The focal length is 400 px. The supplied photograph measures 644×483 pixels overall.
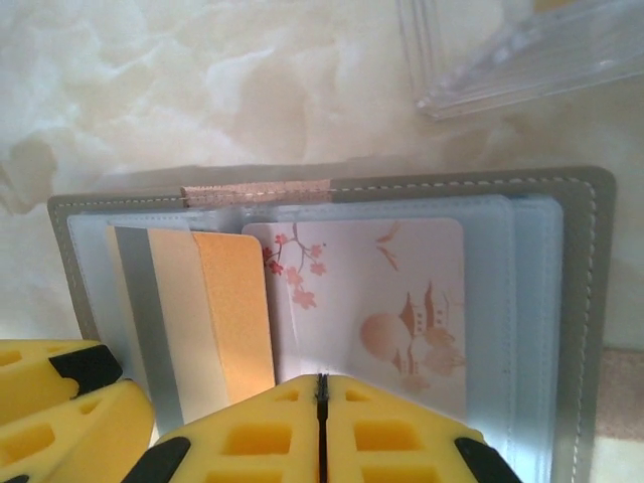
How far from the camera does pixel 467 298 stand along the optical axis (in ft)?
0.267

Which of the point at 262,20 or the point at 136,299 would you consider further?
the point at 136,299

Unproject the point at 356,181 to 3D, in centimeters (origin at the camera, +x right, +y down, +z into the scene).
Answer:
(0.9, -1.6, 9.9)

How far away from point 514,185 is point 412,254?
2.8 centimetres

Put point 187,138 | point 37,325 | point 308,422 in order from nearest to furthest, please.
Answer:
1. point 308,422
2. point 187,138
3. point 37,325

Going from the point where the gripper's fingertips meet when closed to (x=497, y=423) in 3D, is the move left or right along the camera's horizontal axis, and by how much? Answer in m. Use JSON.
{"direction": "right", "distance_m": 0.039}

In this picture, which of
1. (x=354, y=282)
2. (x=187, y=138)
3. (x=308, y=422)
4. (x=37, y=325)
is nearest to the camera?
(x=308, y=422)

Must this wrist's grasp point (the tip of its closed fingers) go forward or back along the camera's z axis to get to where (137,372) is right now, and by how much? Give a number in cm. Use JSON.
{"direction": "forward", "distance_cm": 3.6}

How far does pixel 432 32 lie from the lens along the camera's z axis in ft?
0.280

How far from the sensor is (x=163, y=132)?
118mm

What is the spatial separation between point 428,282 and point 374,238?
0.014m

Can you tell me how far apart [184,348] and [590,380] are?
0.341 feet

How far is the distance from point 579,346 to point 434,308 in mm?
36

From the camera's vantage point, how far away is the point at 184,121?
11.4 centimetres

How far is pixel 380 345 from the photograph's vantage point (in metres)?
0.091

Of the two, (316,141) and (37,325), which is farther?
(37,325)

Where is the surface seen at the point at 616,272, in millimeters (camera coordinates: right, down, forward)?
(62, 6, 83)

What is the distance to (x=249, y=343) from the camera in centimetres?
10.3

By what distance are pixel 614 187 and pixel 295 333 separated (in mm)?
77

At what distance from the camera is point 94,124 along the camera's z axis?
128 millimetres

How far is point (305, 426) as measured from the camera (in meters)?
0.067

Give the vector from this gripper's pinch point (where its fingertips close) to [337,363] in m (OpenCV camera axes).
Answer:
(0.003, -0.007, 0.003)

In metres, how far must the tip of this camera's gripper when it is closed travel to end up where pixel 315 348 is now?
0.011

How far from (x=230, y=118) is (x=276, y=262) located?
0.043m

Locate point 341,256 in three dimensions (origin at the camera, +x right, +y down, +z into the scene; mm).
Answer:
(4, 2, 89)

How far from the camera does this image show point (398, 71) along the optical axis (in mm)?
90

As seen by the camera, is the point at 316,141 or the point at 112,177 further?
the point at 112,177
